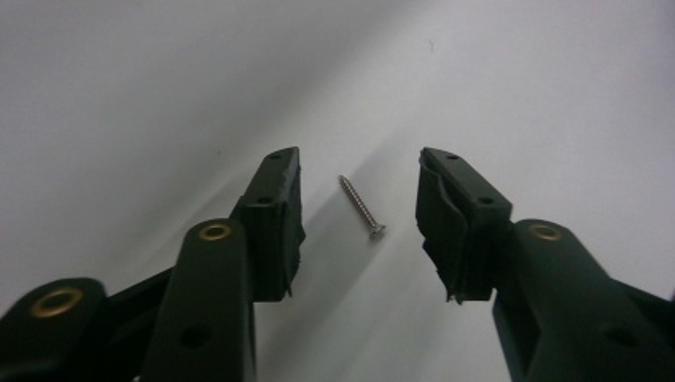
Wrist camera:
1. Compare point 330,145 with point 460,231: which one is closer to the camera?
Pretty sure it's point 460,231.
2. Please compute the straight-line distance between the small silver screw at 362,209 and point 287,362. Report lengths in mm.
57mm or so.
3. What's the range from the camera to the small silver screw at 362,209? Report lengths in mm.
It's about 129mm away.
